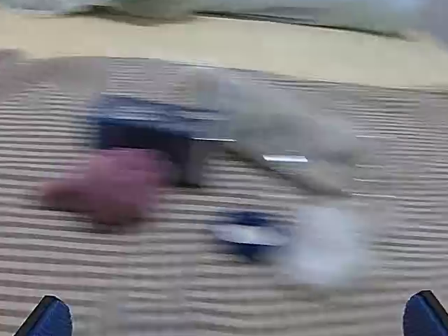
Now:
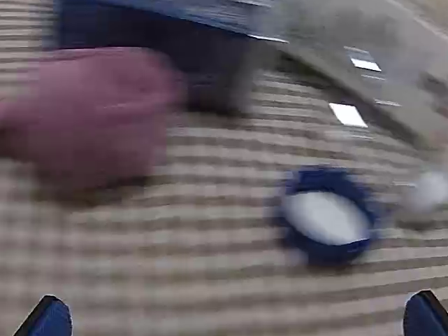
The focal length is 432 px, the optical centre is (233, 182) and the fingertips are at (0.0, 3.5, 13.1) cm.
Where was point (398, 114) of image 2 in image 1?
[308, 179]
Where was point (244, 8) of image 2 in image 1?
[205, 122]
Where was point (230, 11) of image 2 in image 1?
[196, 125]
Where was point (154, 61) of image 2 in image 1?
[151, 156]
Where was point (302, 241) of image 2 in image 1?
[250, 261]
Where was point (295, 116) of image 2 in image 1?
[237, 185]
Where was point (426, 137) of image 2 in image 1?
[334, 193]
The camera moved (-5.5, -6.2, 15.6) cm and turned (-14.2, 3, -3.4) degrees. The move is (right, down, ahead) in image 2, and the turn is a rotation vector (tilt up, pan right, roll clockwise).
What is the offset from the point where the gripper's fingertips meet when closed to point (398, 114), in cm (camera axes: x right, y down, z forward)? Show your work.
Same point in image 1: (308, 179)
Lens distortion: too large to triangulate
Estimated depth ≈ 30.2 cm
Right of the camera ≈ 12.3 cm
Down from the camera ≈ -5.0 cm
Offset = (right, down, depth) - fingertips = (12.3, -5.0, 30.2) - (0.0, 3.5, 13.1) = (12.3, -8.5, 17.1) cm
Would closing now pinch that exact spot? no
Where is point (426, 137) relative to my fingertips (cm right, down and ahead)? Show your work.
Same point in image 1: (334, 193)
Lens distortion: too large to triangulate
Estimated depth ≈ 30.5 cm
Right of the camera ≈ 14.7 cm
Down from the camera ≈ -3.4 cm
Offset = (right, down, depth) - fingertips = (14.7, -3.4, 30.5) - (0.0, 3.5, 13.1) = (14.7, -6.9, 17.4) cm
Would closing now pinch that exact spot? no
